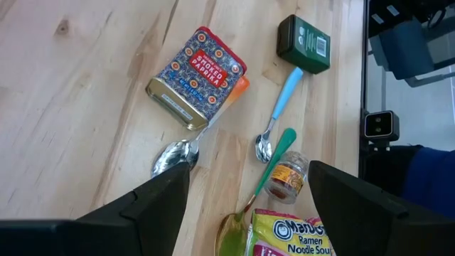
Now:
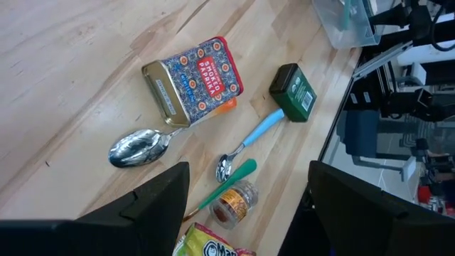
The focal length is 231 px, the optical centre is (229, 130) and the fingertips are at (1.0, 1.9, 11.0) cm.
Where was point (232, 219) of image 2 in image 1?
[291, 193]
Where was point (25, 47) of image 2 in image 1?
[45, 118]
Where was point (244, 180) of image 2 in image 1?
[288, 151]
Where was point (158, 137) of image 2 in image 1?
[188, 145]
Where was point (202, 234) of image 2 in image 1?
[267, 217]
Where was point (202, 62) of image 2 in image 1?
[194, 59]
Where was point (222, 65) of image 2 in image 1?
[215, 53]
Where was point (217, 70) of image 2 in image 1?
[212, 60]
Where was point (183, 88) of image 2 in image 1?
[187, 91]
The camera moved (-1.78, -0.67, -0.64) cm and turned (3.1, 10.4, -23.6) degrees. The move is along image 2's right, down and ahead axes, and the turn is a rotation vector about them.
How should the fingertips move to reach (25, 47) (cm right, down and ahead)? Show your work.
In image 1: (45, 118)
Lens distortion: small
Corrected for the turn = (45, 118) rotated by (-3.1, -10.4, 23.6) degrees = (-9, 35)
Parallax in x = -9 - 25 = -34 px
Pixels from centre = -9 - 229 = -238 px
Depth = (focal length * move right - pixels from centre * move ahead) / parallax = (231 * (-1.78) - (-238) * (-0.64)) / (-34) = (-411.18 - 152.32) / (-34) = -563.5 / (-34) = 16.6 cm
Right of the camera = (x - centre x) * depth / focal length = (25 - 229) * 16.6 / 231 = -14.7 cm
Down from the camera = (y - centre y) * depth / focal length = (47 - 130) * 16.6 / 231 = -6.0 cm
Offset = (right, down, depth) - fingertips = (-14.7, -6.0, 16.6) - (1.0, 1.9, 11.0) = (-15.7, -7.9, 5.6) cm
Is that point where the fingertips would close? no
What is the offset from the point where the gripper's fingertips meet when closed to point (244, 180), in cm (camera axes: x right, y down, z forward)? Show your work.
In image 1: (288, 151)
Lens distortion: small
Corrected for the turn = (288, 151) rotated by (-3.1, -10.4, 23.6) degrees = (231, 176)
Parallax in x = 231 - 244 = -13 px
Pixels from centre = 231 - 229 = 2 px
Depth = (focal length * move right - pixels from centre * move ahead) / parallax = (231 * (-1.78) - 2 * (-0.64)) / (-13) = (-411.18 - (-1.28)) / (-13) = -409.9 / (-13) = 31.5 cm
Right of the camera = (x - centre x) * depth / focal length = (244 - 229) * 31.5 / 231 = 2.0 cm
Down from the camera = (y - centre y) * depth / focal length = (180 - 130) * 31.5 / 231 = 6.8 cm
Offset = (right, down, depth) - fingertips = (2.0, 6.8, 31.5) - (1.0, 1.9, 11.0) = (1.0, 4.9, 20.5) cm
Is that point where the fingertips would close? no
